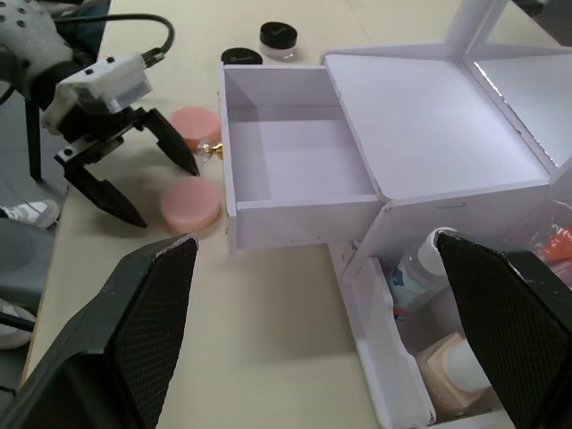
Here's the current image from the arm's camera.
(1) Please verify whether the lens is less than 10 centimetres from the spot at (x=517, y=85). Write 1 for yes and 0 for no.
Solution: 0
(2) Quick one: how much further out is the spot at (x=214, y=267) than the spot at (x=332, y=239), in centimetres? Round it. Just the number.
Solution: 6
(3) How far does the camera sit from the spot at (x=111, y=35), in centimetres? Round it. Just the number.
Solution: 47
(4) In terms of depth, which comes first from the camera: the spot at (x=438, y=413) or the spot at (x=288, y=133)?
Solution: spot at (x=438, y=413)
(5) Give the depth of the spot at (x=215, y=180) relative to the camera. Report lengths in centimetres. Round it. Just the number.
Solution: 35
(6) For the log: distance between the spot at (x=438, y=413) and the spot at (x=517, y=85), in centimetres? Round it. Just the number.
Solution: 26
